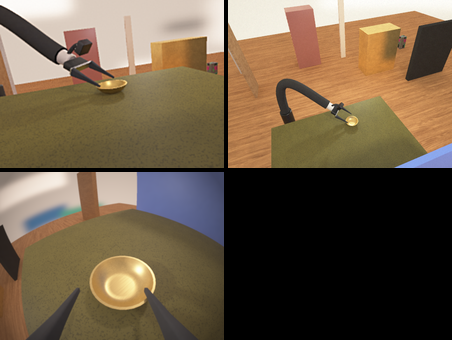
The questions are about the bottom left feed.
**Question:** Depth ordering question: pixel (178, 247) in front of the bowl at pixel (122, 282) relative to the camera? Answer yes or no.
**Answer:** No.

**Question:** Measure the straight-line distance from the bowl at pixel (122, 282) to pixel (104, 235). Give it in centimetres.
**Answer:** 16.7 centimetres.

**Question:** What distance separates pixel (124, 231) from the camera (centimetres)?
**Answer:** 28.0 centimetres.

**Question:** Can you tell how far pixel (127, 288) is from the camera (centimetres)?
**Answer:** 13.0 centimetres.

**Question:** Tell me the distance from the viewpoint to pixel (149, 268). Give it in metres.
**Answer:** 0.132 metres.

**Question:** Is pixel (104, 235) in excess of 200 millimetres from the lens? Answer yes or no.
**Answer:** Yes.

